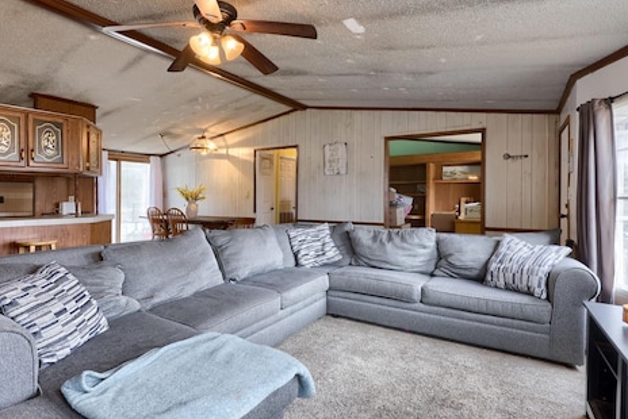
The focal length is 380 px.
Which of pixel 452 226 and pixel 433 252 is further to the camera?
pixel 452 226

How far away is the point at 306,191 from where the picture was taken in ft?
21.5

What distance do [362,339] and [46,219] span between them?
3.52 metres

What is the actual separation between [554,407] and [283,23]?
108 inches

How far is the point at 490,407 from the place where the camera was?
222 centimetres

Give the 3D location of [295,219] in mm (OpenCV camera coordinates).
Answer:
(-368, 181, 6834)

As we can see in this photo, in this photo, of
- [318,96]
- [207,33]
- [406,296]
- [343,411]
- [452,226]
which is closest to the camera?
[343,411]

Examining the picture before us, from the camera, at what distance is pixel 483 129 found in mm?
5206

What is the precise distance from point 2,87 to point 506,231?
248 inches

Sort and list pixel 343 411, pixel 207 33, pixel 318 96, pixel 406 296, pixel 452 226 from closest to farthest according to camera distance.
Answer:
pixel 343 411 → pixel 207 33 → pixel 406 296 → pixel 318 96 → pixel 452 226

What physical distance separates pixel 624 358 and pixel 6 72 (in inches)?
207

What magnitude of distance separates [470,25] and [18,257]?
3.21 m

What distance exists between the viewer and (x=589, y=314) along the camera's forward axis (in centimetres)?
219

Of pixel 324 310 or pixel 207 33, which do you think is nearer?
pixel 207 33

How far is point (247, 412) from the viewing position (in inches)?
53.2

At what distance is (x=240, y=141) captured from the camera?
7197 millimetres

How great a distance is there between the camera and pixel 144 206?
8255 millimetres

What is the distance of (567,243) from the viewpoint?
12.4 ft

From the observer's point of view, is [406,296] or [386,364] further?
[406,296]

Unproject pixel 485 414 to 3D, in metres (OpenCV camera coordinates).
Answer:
(0.89, 1.09, 2.15)

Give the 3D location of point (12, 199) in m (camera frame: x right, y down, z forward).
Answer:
(-4.17, -0.14, 4.80)

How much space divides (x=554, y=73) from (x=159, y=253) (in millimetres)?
3695

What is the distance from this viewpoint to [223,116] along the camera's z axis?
6.40 meters
